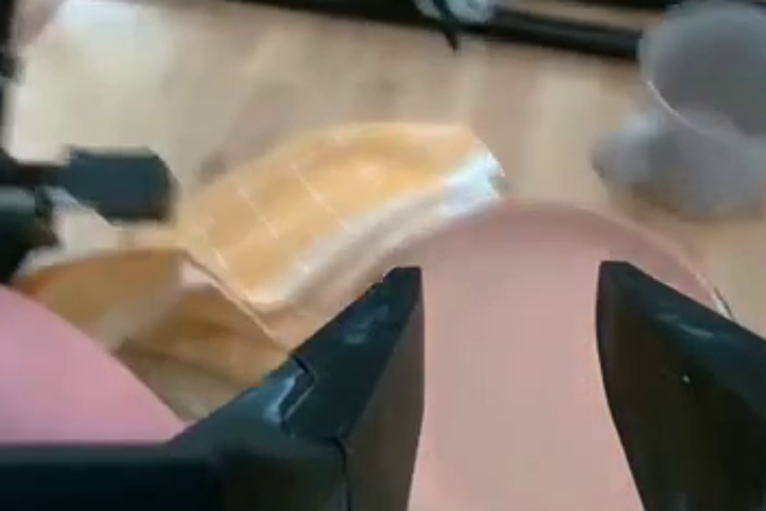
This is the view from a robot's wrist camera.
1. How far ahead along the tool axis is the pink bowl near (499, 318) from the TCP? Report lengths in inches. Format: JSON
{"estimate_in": 10.0}
